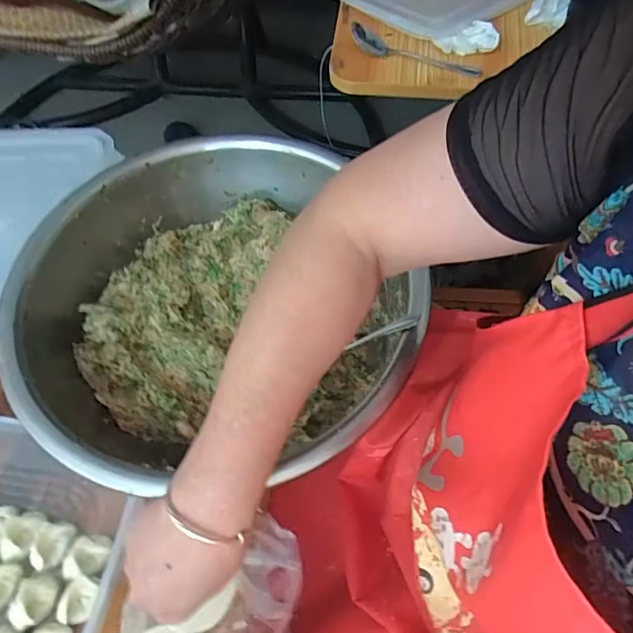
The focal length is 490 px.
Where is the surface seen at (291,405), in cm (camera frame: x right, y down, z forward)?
(-1.6, 5.9, 32.6)

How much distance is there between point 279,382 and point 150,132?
1.676 m

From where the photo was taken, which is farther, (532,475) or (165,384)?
(165,384)

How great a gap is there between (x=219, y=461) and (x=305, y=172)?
1.211ft

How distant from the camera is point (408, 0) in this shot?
0.594m

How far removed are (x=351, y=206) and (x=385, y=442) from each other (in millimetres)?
306

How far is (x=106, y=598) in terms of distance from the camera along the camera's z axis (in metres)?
0.449

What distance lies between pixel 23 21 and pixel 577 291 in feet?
3.445

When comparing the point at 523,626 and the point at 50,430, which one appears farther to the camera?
the point at 50,430

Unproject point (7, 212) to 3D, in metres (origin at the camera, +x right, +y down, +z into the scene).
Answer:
(-0.372, -0.126, 0.624)

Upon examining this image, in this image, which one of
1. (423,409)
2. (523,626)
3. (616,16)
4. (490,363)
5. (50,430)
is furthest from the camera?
(423,409)

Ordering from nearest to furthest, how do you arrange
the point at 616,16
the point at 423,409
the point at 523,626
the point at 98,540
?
the point at 616,16 < the point at 523,626 < the point at 98,540 < the point at 423,409

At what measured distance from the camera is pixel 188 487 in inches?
12.38

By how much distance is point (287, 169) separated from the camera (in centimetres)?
58.1

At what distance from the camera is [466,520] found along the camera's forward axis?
0.314 metres

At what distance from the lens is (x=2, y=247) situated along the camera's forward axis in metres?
0.623

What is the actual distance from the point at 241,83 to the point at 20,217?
4.281 feet

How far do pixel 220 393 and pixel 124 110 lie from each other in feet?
5.791

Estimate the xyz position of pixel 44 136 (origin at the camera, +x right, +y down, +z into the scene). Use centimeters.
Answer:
(-32.5, -21.7, 61.7)

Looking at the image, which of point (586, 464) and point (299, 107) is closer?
point (586, 464)

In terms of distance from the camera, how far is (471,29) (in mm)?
556

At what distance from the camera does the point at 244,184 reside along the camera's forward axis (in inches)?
24.05

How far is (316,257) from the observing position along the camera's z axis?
32.2 cm
